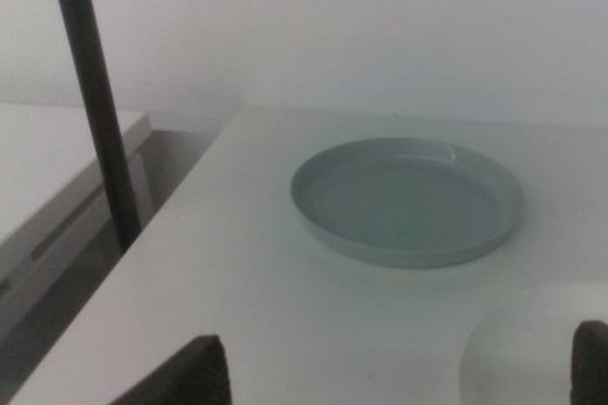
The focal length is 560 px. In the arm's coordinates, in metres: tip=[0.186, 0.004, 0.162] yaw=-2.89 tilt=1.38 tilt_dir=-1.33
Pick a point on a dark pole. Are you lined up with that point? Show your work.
Dark pole: at (101, 119)
Going straight down, the gripper lands: below the image
Gap right in the image: about -0.199 m
Gap up in the image: about 0.291 m
Image right, in the arm's axes = (cos(yaw), sin(yaw)) = (cos(-2.89), sin(-2.89)) = (-0.969, -0.249)
Image up, in the arm's axes = (-sin(yaw), cos(yaw)) = (0.249, -0.969)
Move = gap right * image right + gap up * image up = -0.199 * (-0.969, -0.249) + 0.291 * (0.249, -0.969) = (0.265, -0.232) m
Target = tip + move = (0.186, 0.004) + (0.265, -0.232) = (0.451, -0.228) m
Distance to move = sqrt(0.265^2 + (-0.232)^2) = 0.352 m
Lined up (within 0.02 m)? 0.352 >= 0.02, so no
